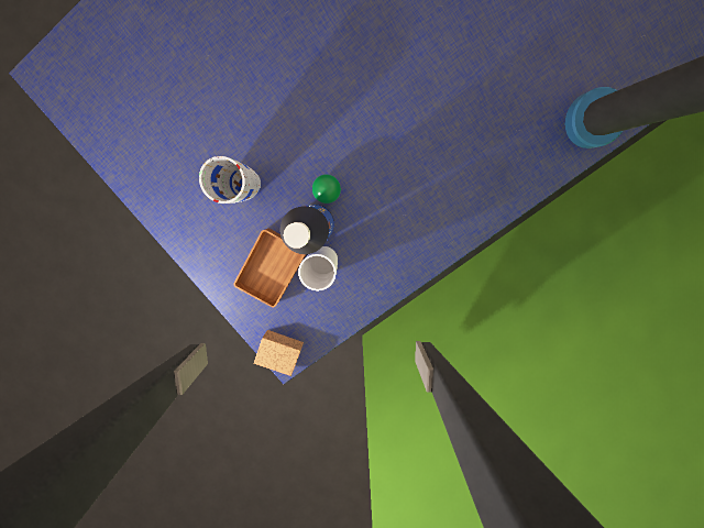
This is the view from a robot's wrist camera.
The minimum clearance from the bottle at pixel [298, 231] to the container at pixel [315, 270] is 0.007m.
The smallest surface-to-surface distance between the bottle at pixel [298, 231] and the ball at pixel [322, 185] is 0.006m.
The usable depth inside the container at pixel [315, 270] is 0.092m.
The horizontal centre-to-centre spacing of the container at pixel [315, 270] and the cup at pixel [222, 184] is 0.189m.
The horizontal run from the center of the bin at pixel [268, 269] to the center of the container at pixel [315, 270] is 0.093m.
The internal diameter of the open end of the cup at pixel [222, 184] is 0.059m.
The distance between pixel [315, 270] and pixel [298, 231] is 0.208m.
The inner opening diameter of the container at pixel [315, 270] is 0.052m.
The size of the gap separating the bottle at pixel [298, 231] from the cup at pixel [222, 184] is 0.073m.
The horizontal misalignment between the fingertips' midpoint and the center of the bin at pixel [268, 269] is 0.146m.
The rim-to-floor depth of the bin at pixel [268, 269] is 0.025m.
